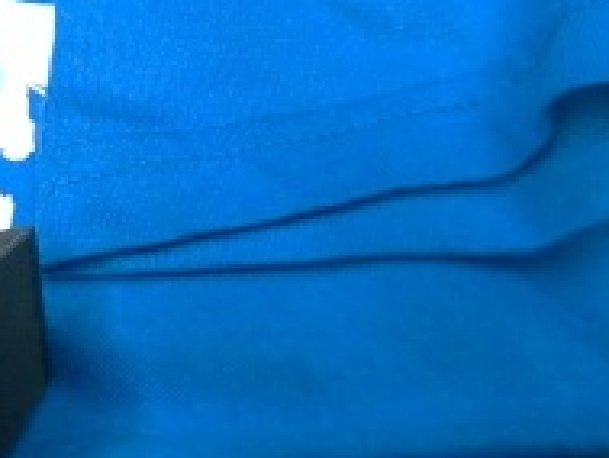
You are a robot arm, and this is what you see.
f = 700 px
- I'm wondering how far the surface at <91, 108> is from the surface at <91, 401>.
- Just about 0.039 m.
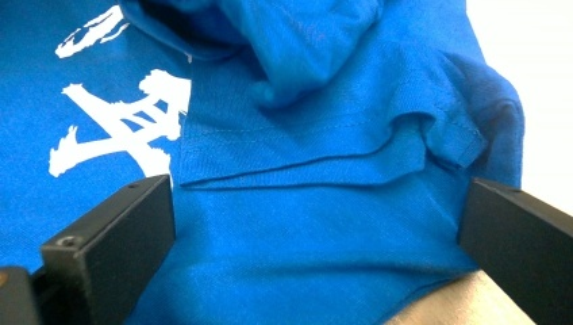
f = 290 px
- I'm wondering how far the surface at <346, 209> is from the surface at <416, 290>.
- Just about 0.030 m.
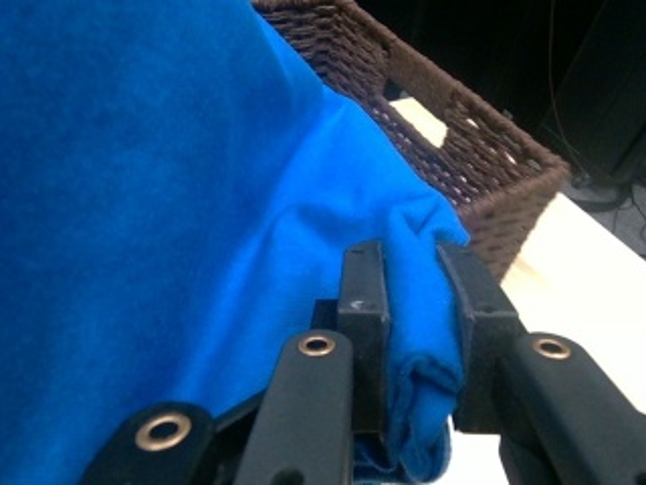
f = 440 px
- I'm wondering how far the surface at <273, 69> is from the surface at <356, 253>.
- Just about 0.062 m.
